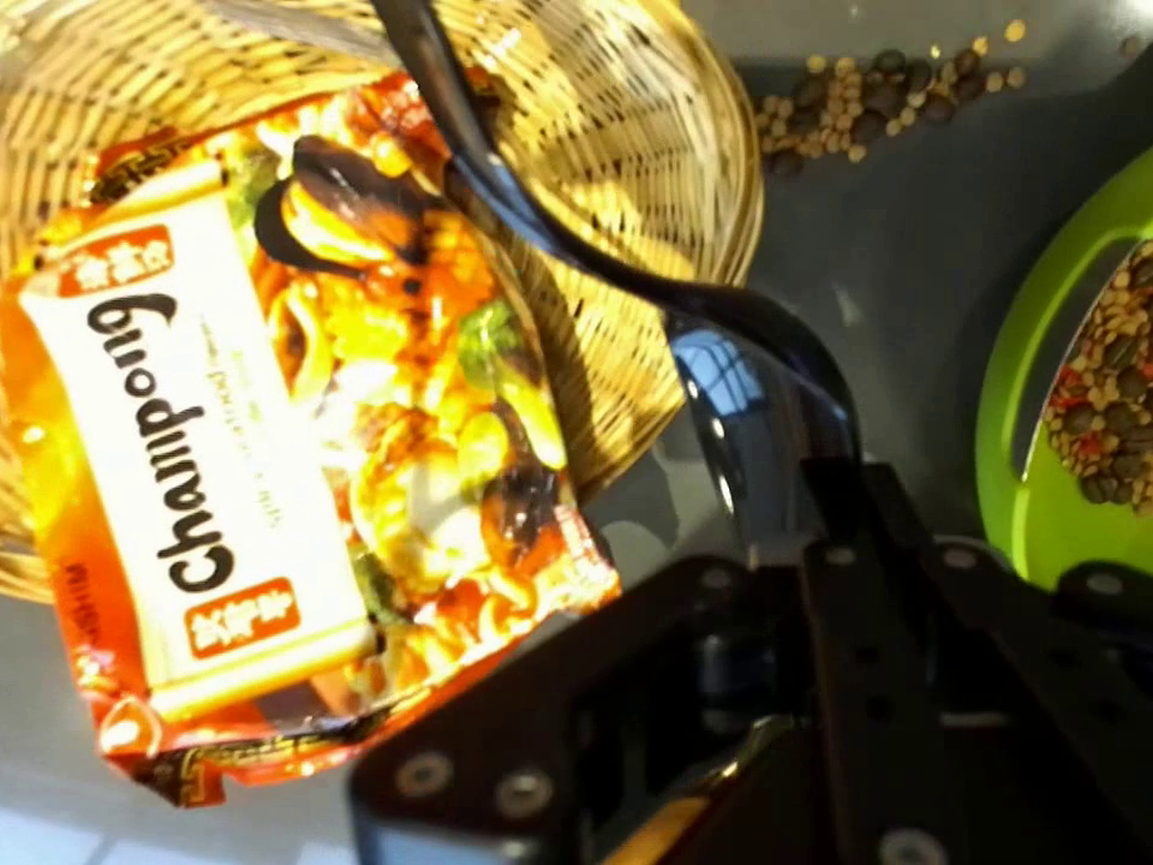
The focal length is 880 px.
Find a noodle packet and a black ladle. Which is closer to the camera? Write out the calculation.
Noodle packet: pixel (286, 434), depth ≈ 21.9 cm
Black ladle: pixel (745, 314), depth ≈ 15.8 cm
Depths: 15.8 < 21.9
Closer: black ladle
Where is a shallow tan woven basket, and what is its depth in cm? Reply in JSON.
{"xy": [61, 76], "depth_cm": 21.4}
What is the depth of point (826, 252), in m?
0.281
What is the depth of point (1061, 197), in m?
0.278
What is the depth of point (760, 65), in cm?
26.0
